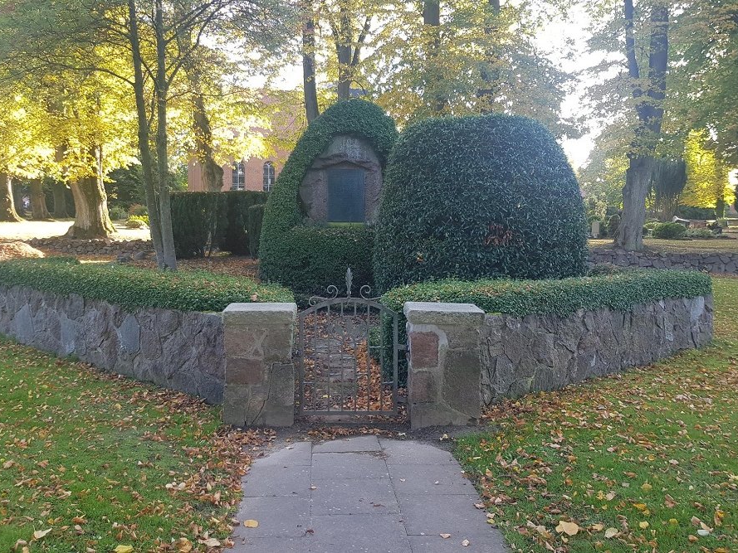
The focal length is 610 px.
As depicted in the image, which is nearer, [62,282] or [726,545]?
[726,545]

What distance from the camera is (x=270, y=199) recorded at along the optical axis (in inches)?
444

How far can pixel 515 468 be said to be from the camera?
4.33 metres

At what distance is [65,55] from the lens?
35.9 ft

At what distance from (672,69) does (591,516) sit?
21356 mm

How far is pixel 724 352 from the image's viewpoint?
8181 millimetres

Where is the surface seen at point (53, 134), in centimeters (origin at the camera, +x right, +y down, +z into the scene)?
(-986, -444, 1870)

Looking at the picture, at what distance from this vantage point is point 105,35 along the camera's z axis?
36.8 feet

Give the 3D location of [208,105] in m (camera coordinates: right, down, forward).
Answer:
(-5.29, -5.64, 19.89)

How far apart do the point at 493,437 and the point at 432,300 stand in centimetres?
149

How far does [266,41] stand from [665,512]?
34.6 ft

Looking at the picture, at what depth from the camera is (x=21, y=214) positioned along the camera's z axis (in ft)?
128

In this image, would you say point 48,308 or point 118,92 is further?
point 118,92

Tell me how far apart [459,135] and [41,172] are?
20.2 m

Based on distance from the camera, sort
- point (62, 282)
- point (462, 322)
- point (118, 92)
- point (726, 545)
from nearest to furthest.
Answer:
point (726, 545) → point (462, 322) → point (62, 282) → point (118, 92)

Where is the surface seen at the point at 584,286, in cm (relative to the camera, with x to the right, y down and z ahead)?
(234, 11, 668)

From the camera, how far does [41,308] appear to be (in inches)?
310

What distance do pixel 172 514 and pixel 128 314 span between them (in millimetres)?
3501

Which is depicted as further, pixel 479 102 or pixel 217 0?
pixel 479 102

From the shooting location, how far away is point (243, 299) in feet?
19.7

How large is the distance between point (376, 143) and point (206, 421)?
23.8 ft

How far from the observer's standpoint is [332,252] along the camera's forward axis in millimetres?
10579

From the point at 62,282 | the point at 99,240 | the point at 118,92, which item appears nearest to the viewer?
the point at 62,282
